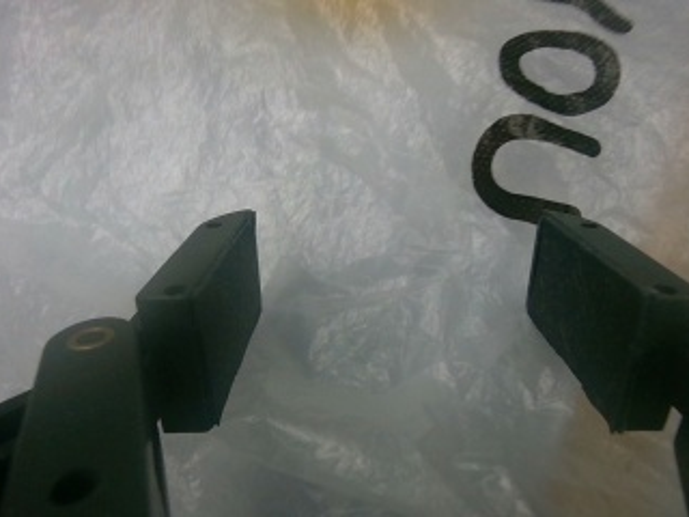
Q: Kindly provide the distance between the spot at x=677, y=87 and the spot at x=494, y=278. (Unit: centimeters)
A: 10.4 centimeters
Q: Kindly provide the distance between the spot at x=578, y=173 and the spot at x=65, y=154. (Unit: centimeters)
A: 17.3 centimeters
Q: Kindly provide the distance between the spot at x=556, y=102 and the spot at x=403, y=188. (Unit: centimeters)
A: 6.2 centimeters
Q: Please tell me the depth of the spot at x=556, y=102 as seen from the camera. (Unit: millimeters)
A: 157 millimeters
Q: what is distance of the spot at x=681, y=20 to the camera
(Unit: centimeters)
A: 16.2 centimeters
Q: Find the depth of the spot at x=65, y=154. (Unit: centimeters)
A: 16.4 centimeters
